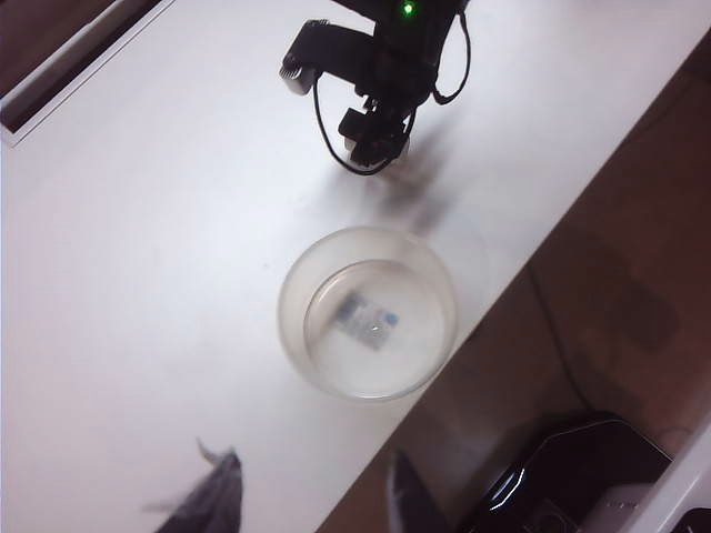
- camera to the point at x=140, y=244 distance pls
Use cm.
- 54.7 cm
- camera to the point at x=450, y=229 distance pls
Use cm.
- 52.1 cm
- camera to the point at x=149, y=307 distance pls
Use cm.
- 52.3 cm
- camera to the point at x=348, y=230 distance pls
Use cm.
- 52.7 cm
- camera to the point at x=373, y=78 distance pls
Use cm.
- 40.2 cm
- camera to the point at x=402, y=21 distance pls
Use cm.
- 36.5 cm
